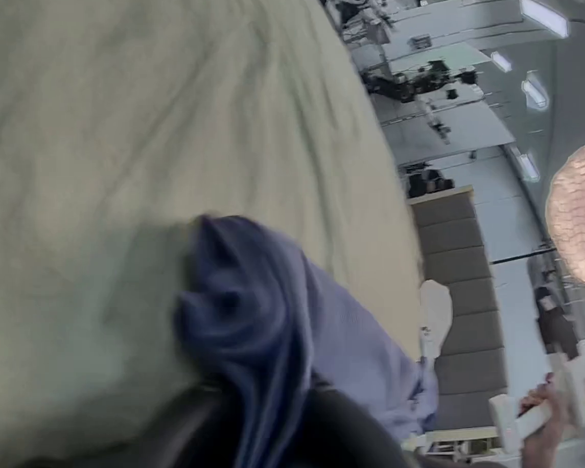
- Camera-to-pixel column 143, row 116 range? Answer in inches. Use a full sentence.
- Seen from the camera, pixel column 143, row 116 lies at a depth of 4.2 in.
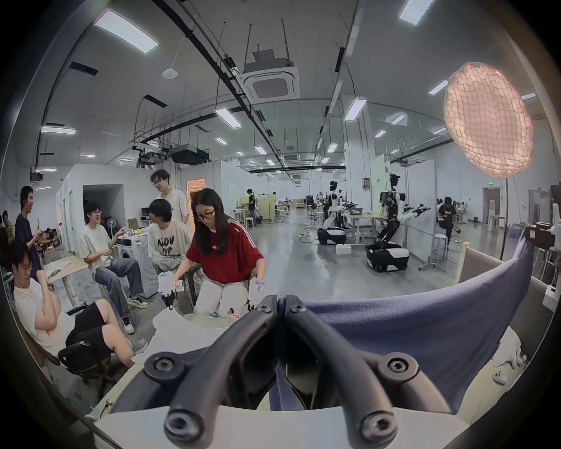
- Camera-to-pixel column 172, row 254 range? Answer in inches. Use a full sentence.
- Seen from the camera, pixel column 172, row 254 lies at a depth of 58.0 in.
